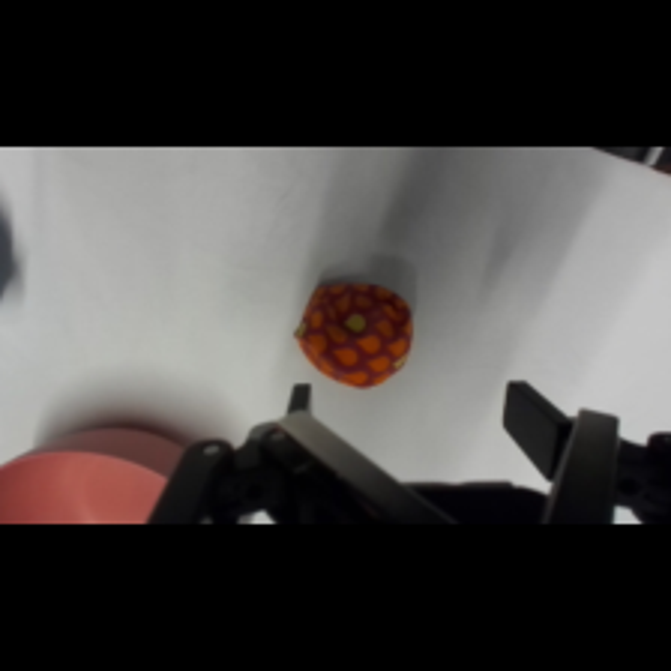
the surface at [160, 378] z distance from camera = 25.5 centimetres
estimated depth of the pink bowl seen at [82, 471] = 26.7 centimetres
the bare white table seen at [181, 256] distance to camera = 23.1 centimetres
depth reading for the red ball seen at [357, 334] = 19.3 centimetres
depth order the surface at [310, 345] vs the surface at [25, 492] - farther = the surface at [25, 492]
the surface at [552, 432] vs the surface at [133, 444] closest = the surface at [552, 432]
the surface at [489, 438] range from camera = 27.3 centimetres
